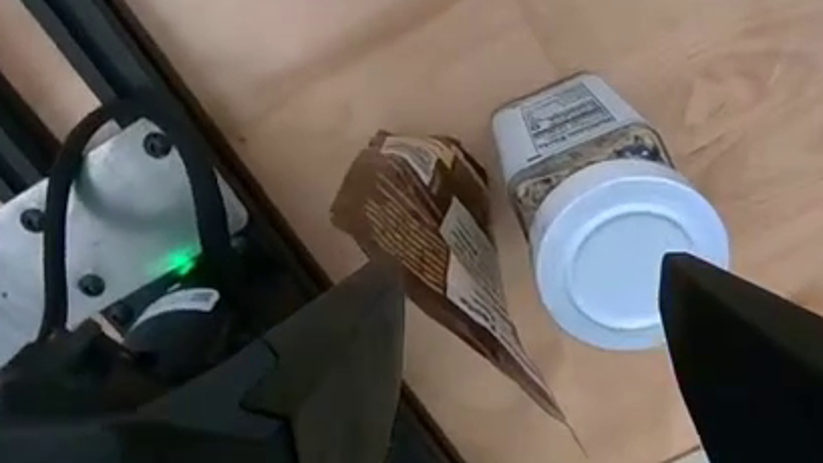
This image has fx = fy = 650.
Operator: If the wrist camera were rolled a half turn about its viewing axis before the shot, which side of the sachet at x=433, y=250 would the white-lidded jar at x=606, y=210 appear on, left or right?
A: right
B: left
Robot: B
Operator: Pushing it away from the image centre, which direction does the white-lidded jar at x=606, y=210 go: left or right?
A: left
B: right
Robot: B
